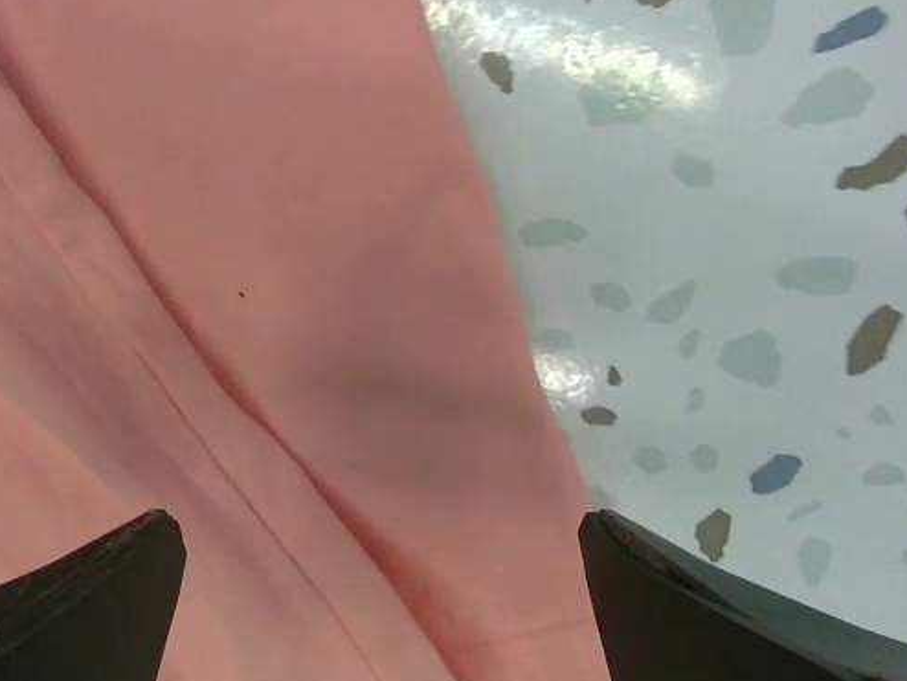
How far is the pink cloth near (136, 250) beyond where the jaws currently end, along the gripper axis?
Approximately 7.2 cm.
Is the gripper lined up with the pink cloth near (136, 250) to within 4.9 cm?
Nope.
